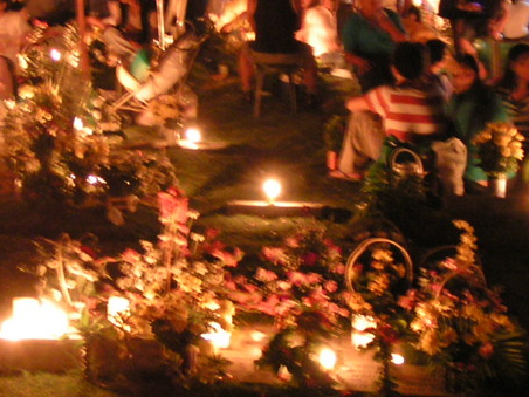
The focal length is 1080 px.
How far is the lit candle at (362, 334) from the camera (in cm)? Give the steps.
Edge pixels: (363, 314), (363, 349)
True size ≈ 16.1 cm
Size in pixels = 349 - 314 = 35 px
Distance from the camera = focal length × true size / size in pixels = 1080 × 16.1 / 35 = 496.8 cm
